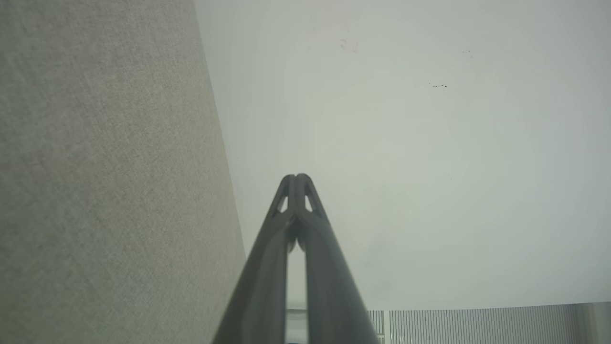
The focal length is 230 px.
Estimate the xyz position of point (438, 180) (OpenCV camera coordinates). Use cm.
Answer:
(37.2, 4.2, 63.2)

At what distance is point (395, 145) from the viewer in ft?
1.939

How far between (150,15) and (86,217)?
0.584 feet

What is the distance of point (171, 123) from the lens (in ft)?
0.778

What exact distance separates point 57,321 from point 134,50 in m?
0.196

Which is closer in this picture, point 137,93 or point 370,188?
point 137,93

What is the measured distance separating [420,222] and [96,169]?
2.488 ft

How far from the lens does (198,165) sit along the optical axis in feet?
0.976

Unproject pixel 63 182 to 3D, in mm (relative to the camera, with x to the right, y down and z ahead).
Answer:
(-141, 10, 131)

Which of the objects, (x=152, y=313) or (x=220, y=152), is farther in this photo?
(x=220, y=152)

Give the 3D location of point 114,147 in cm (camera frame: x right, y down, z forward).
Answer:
(-13.8, -1.3, 16.7)

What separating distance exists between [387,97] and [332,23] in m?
0.202

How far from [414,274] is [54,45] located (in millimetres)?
974

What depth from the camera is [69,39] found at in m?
0.131

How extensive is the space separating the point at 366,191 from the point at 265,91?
0.382 meters

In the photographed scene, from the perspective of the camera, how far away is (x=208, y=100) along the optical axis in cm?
33.4

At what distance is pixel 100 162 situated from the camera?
155mm

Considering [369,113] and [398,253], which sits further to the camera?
[398,253]

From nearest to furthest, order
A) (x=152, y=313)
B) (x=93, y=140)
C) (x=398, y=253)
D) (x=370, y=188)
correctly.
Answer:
(x=93, y=140), (x=152, y=313), (x=370, y=188), (x=398, y=253)

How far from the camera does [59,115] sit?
128mm

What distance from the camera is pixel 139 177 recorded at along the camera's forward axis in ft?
0.629

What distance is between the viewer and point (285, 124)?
576 mm

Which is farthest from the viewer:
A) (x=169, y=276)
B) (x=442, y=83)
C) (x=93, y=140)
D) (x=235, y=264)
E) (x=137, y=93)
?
(x=442, y=83)
